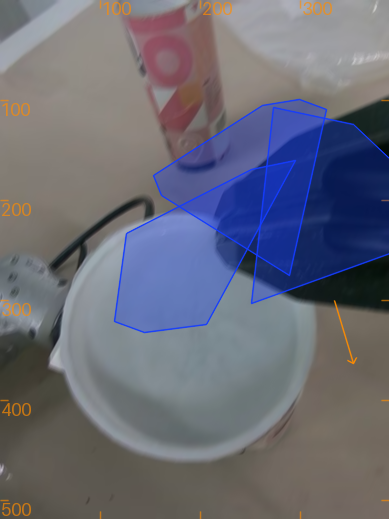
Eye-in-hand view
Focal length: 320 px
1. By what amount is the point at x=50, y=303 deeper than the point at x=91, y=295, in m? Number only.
0.101
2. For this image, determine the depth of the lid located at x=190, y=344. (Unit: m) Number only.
0.103
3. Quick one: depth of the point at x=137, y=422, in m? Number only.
0.083
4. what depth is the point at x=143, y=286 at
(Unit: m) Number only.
0.105
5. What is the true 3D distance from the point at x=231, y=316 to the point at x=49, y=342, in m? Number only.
0.150
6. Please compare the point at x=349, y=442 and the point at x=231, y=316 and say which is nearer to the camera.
point at x=231, y=316
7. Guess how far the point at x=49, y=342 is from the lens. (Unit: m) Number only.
0.204
